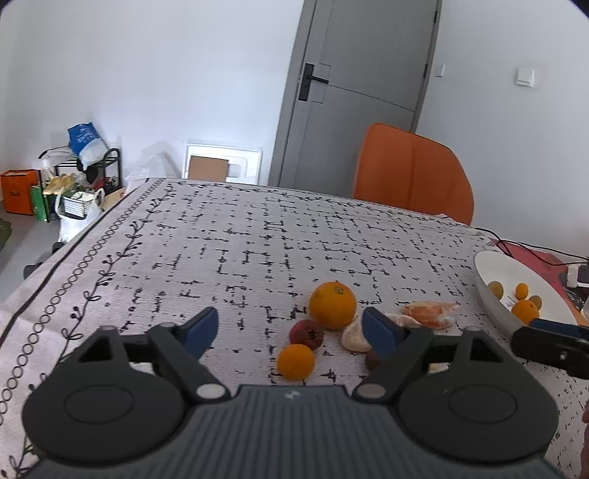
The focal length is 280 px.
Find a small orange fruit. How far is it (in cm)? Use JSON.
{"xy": [332, 305], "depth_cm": 20.1}
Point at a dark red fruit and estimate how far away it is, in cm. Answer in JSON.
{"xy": [307, 333], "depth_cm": 18.2}
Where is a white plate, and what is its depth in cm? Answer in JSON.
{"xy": [491, 265], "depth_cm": 32.1}
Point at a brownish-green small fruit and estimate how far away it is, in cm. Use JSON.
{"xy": [496, 286], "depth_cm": 27.2}
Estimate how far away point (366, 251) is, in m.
0.328
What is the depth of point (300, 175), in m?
1.650
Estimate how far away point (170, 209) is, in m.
0.333
